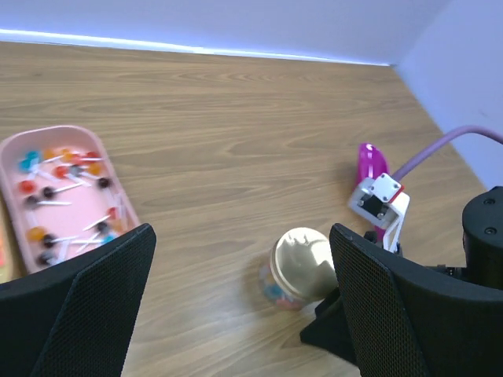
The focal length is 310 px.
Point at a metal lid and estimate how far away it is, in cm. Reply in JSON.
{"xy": [301, 257], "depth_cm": 34.2}
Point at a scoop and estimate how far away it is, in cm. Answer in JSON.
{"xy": [372, 164], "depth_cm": 50.0}
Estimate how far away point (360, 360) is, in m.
0.11
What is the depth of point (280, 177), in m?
0.49
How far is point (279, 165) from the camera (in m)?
0.50
